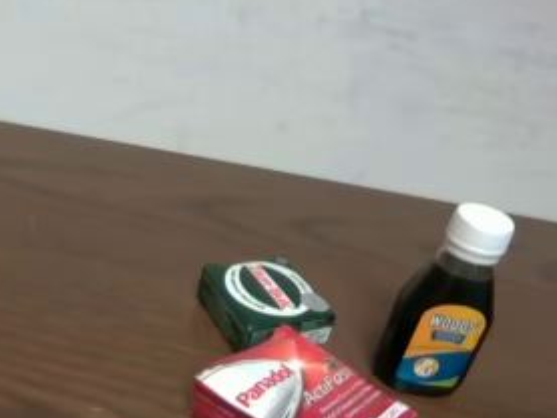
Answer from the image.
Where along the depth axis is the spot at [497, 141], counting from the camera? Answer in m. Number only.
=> 0.612
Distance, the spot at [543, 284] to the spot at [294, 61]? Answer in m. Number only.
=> 0.270
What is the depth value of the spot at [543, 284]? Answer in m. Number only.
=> 0.541
